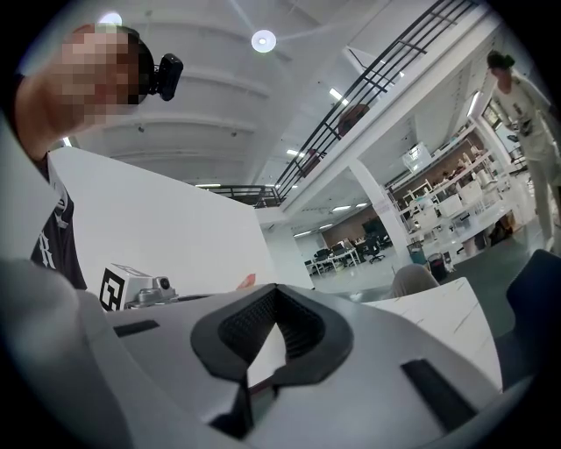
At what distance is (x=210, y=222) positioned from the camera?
4.417 ft

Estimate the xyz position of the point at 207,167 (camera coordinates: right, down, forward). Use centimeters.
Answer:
(-324.3, -242.0, 528.1)

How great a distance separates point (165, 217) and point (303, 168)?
3.366 meters

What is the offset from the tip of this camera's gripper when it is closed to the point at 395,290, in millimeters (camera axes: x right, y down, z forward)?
(910, 483, 655)

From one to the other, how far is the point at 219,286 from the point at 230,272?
6.61 inches

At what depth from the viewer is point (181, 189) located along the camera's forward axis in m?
1.324

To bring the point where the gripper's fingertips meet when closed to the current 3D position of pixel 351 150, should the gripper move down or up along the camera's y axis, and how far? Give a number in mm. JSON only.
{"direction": "up", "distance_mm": 1387}

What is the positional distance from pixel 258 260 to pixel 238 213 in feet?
2.087

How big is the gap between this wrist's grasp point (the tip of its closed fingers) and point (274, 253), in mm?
4807

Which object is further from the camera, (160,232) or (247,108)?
(247,108)

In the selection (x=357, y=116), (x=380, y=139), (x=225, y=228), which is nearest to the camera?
(x=225, y=228)

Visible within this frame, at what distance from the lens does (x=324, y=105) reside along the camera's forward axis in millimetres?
4024

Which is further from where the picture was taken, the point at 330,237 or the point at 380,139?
the point at 330,237

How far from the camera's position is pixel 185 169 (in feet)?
15.822

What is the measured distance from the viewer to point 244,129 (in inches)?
168.65

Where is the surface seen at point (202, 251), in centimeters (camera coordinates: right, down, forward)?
(-73.4, 28.3, 115.1)

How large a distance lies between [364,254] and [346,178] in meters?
4.372

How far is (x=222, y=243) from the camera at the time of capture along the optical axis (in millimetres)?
1304

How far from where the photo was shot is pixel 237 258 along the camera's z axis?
51.79 inches

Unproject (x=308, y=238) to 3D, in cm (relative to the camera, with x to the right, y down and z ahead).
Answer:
(137.4, 78.6, 624.9)

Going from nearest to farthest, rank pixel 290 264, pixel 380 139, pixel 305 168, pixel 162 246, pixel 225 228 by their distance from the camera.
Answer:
pixel 162 246, pixel 225 228, pixel 380 139, pixel 305 168, pixel 290 264

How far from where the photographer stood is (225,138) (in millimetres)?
4429

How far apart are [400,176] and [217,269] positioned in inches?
267.86

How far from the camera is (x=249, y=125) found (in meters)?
4.241

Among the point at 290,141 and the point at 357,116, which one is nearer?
the point at 357,116

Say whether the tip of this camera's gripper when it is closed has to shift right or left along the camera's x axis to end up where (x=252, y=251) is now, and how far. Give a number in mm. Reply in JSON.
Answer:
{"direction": "left", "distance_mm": 304}

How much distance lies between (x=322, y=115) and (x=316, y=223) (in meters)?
4.747
